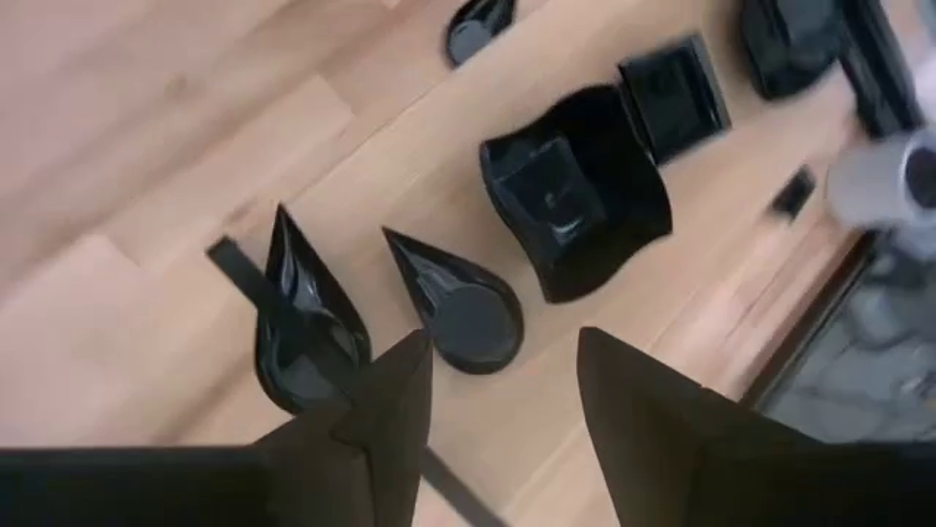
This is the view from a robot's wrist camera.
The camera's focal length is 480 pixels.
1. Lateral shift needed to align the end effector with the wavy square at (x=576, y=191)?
right 0.046 meters
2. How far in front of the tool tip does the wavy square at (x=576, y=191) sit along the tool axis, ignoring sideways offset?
about 0.141 meters
